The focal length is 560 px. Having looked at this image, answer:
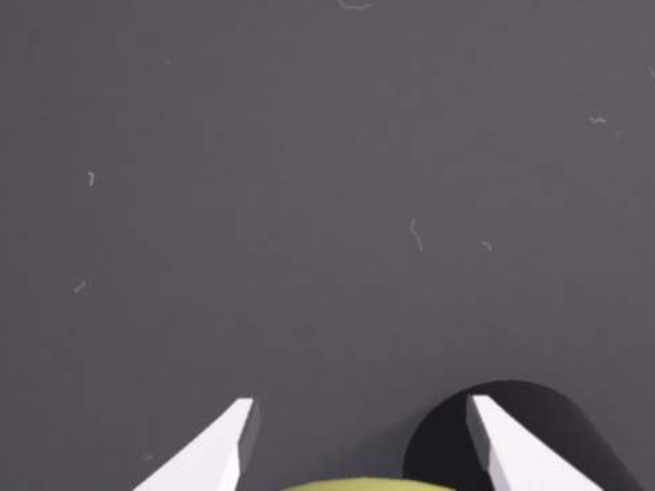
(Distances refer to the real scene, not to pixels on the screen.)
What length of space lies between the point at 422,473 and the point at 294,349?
5.5cm

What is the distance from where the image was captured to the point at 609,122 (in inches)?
6.37

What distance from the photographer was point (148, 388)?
0.618 feet

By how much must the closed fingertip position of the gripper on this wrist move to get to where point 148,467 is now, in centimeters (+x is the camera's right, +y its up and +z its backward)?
(-7.0, -4.1, -7.3)

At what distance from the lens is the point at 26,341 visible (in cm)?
18.6

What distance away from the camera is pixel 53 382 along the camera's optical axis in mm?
189

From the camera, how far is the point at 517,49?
0.519 ft

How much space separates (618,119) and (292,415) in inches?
5.51

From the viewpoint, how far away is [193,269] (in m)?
0.18

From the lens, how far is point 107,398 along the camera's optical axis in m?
0.19

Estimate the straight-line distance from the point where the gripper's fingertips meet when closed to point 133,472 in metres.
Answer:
0.11

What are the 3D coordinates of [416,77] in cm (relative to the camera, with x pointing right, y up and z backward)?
(2.6, 4.9, -16.1)

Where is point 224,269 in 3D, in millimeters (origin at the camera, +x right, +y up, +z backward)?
(-32, -8, -177)

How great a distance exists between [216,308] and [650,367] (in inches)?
5.71

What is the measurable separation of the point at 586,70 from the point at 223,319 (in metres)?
0.14

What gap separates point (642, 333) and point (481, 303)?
55 millimetres

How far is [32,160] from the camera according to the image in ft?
0.56

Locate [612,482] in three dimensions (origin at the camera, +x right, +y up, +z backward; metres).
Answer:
(0.071, -0.059, -0.135)

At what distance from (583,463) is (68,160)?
0.552ft

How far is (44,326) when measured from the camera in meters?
0.18
